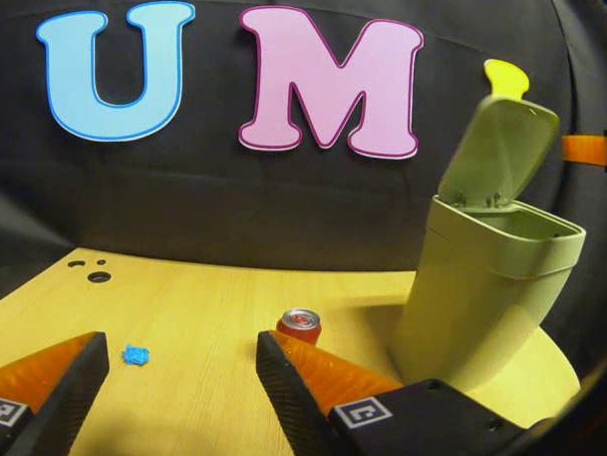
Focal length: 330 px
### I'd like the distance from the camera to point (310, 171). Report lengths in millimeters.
~618 millimeters

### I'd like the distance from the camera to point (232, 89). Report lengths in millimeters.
~522 millimeters

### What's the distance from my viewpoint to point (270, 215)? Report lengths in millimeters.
~666 millimeters

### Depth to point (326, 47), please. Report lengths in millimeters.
~504 millimeters

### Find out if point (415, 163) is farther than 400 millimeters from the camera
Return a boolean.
true

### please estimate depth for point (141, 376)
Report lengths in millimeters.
~366 millimeters

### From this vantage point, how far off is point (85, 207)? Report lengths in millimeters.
~590 millimeters

